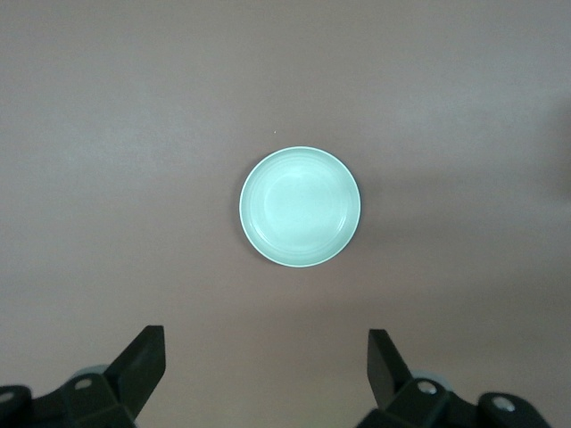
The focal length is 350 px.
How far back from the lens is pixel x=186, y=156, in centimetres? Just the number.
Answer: 52.1
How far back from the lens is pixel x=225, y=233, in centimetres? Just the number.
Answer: 54.1
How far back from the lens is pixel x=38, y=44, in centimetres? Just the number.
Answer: 49.7
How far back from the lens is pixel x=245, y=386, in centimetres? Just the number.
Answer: 57.7
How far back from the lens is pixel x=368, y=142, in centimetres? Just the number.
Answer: 51.9
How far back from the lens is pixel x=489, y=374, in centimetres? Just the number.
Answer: 57.4
